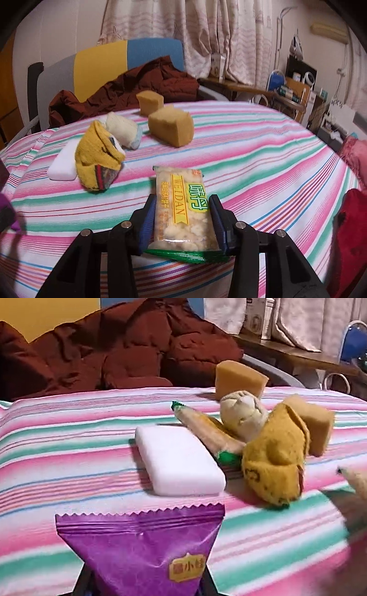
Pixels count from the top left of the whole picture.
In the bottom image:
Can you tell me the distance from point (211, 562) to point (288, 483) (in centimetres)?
9.4

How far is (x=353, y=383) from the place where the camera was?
5.292ft

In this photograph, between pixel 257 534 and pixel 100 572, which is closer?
pixel 100 572

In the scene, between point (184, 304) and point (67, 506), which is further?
point (184, 304)

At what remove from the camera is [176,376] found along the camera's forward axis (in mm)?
839

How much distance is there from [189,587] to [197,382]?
0.784 metres

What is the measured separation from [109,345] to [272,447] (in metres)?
0.745

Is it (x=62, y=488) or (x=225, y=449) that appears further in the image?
(x=225, y=449)

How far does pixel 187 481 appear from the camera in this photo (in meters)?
0.228

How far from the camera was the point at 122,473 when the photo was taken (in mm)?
246

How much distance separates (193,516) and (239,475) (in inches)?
6.78

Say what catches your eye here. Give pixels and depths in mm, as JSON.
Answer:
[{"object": "maroon jacket", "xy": [91, 353], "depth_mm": 833}, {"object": "white eraser block", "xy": [180, 460], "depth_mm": 243}, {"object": "purple snack packet", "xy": [145, 564], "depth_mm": 86}]

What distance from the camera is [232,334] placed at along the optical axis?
4.021ft

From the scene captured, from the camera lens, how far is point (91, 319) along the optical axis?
0.762 meters

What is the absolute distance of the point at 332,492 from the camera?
10.76 inches

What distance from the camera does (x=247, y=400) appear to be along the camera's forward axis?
285 mm

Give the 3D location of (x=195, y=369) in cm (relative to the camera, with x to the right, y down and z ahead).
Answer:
(3.7, -21.6, 82.2)

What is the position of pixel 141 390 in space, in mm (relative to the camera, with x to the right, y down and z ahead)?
(-62, -86, 448)
